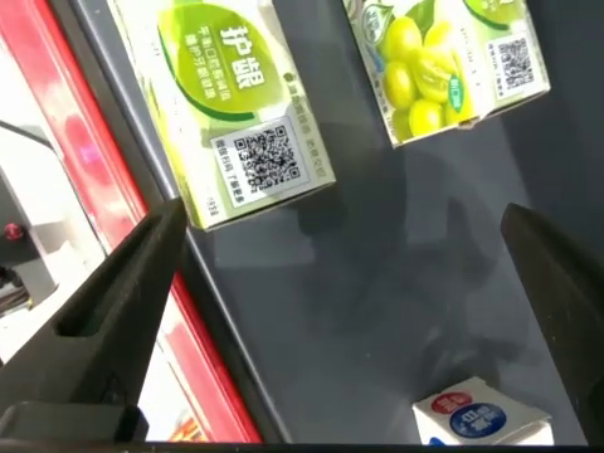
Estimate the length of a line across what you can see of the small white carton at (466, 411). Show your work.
Actual span ≈ 5.2 cm
Opposite edges: (413, 411), (541, 411)
Span in pixels = 541 - 413 = 128 px
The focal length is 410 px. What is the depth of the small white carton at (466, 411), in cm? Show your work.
Depth = focal length * actual span / span in pixels = 410 * 5.2 / 128 = 16.7 cm
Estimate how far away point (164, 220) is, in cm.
11.0
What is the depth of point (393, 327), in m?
0.19
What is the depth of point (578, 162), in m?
0.22
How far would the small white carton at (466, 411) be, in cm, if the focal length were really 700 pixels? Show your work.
Depth = focal length * actual span / span in pixels = 700 * 5.2 / 128 = 28.4 cm
